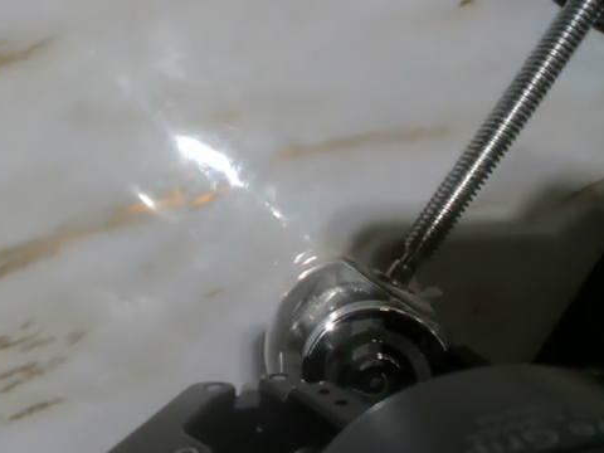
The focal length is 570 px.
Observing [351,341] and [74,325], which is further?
[74,325]

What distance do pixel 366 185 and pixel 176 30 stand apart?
11.8cm

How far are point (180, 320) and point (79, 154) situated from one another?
0.094 metres

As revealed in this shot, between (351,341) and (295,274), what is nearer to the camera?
(351,341)

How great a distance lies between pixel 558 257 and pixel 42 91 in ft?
0.863

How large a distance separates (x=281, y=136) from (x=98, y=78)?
0.301ft

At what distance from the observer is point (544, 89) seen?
0.904 ft

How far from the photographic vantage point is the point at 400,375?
7.71 inches

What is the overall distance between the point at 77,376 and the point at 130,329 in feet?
0.116

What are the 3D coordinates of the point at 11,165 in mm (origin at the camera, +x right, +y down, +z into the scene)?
(-140, -30, 271)

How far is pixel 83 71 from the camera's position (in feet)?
0.886

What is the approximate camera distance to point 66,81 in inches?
10.63

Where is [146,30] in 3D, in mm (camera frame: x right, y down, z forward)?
(-74, -94, 270)

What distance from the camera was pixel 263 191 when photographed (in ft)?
0.908

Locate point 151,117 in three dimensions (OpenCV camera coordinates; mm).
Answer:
(-73, -53, 273)

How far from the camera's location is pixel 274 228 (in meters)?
0.278

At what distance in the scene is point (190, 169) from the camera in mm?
275

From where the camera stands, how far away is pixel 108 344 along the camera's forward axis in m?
0.277

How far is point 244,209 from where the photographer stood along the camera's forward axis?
0.908 ft

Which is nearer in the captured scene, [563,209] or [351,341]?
[351,341]
